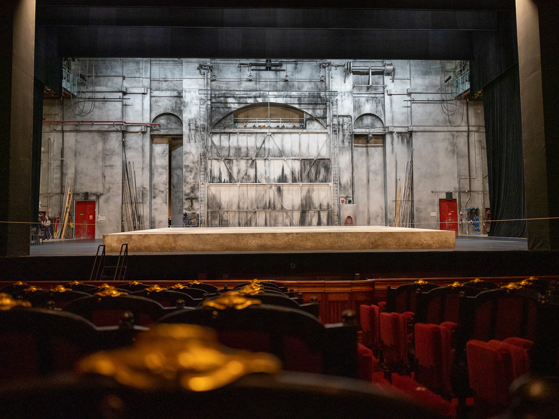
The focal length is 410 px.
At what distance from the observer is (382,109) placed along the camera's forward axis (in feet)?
67.7

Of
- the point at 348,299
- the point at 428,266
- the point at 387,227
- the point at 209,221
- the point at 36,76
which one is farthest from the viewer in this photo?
the point at 209,221

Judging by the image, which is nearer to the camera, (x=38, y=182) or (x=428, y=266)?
(x=428, y=266)

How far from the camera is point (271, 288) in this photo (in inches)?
106

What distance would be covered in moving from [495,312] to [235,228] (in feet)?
34.6

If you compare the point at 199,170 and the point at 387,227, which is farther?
the point at 199,170

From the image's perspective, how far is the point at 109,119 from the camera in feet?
66.2

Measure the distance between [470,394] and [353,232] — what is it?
5871 millimetres

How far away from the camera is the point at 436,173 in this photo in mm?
20203

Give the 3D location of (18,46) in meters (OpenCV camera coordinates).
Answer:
(-5.17, -3.24, 8.19)

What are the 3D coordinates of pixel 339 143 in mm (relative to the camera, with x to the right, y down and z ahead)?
(2966, -3251, 19985)

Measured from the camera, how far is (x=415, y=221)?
779 inches

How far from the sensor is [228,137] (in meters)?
20.1

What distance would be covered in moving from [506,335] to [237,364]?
236 cm

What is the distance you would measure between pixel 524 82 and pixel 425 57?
21.5 ft

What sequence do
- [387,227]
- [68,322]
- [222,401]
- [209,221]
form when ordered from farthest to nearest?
[209,221]
[387,227]
[68,322]
[222,401]

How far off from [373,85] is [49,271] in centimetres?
1771

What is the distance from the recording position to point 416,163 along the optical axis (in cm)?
2019

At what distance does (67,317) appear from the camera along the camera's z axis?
3.31 feet

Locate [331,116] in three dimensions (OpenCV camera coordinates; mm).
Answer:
(2572, -4566, 20085)

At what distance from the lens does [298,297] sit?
2.56 m

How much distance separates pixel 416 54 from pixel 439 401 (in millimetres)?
14482

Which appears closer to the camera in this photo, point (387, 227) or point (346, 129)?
point (387, 227)
